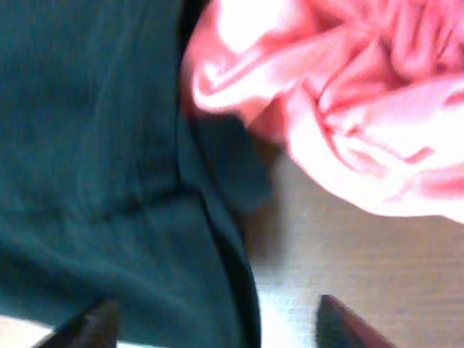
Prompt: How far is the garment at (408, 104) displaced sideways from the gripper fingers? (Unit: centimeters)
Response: About 6.7 cm right.

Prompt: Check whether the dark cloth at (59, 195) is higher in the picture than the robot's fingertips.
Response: Yes.

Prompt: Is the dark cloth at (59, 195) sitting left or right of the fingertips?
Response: Going by the photo, left.

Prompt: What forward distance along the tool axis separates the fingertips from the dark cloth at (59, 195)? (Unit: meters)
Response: Looks like 0.091 m.

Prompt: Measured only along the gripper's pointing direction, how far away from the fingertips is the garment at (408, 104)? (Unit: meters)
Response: About 0.054 m, forward only.

